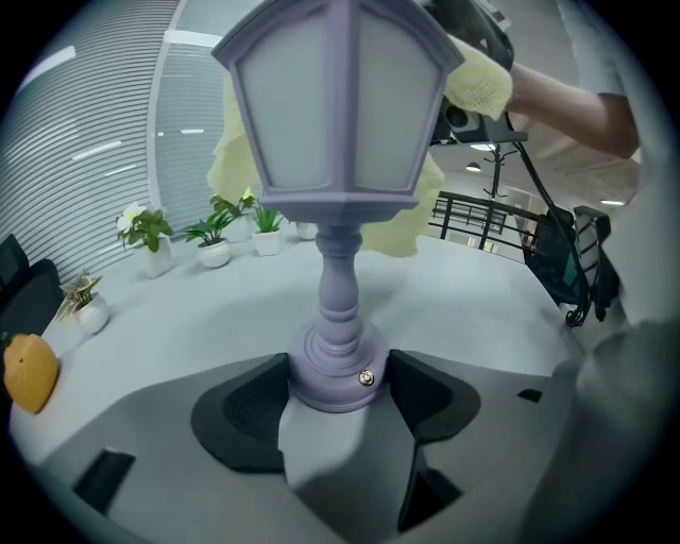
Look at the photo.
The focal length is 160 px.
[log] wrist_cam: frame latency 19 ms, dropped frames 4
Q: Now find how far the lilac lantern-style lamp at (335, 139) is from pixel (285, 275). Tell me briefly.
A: The lilac lantern-style lamp at (335, 139) lies at a distance from pixel (285, 275) of about 8.4 in.
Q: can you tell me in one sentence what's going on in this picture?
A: a lilac lantern-style lamp stands on a white table between black gripper fingers, with a pale yellow cloth behind it, small potted plants toward the back and someone's arm reaching in on the right.
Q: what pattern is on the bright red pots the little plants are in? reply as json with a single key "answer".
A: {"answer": "the pots aren't red, they're plain white"}
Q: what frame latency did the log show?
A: the log showed a frame latency of 19 ms.
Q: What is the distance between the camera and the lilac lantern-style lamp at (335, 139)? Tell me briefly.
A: The range from the camera to the lilac lantern-style lamp at (335, 139) is 1.4 in.
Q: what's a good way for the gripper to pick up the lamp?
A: grip it gently around the slim stem below the lantern part and keep it upright, since the top is wide and could tip.
